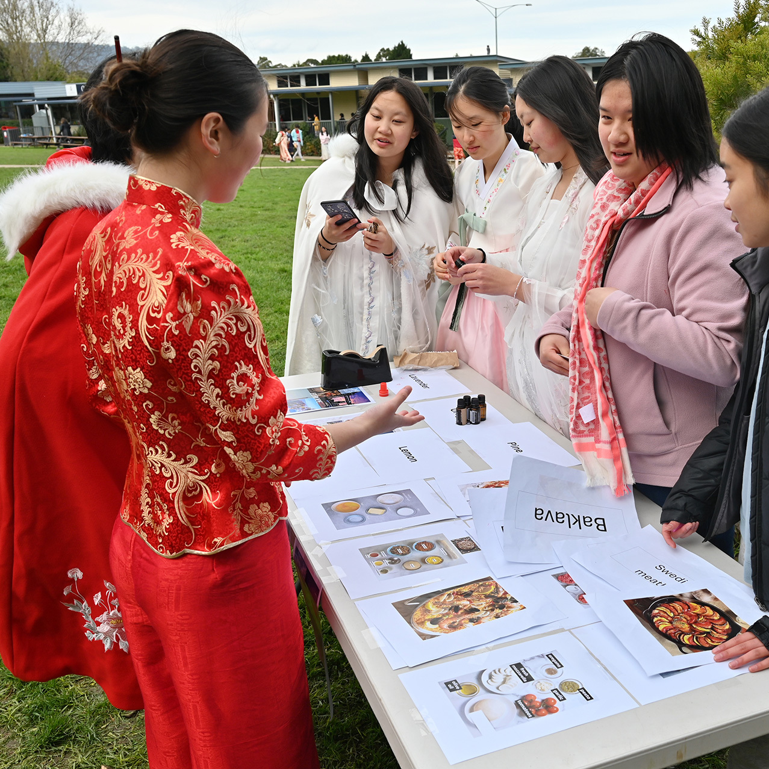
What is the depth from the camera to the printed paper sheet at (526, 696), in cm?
126.5
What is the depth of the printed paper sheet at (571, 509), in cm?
177.6
